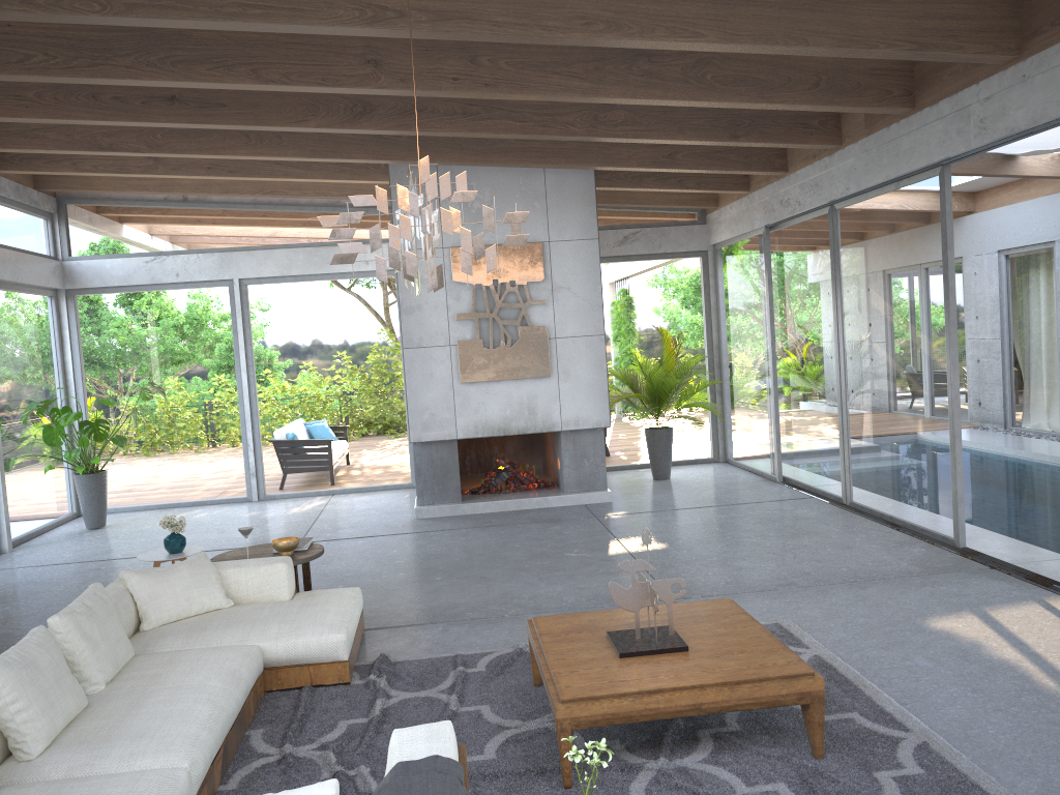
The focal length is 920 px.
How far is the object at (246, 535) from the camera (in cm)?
577.6
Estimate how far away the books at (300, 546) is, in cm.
615.2
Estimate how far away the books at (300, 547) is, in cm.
615.4
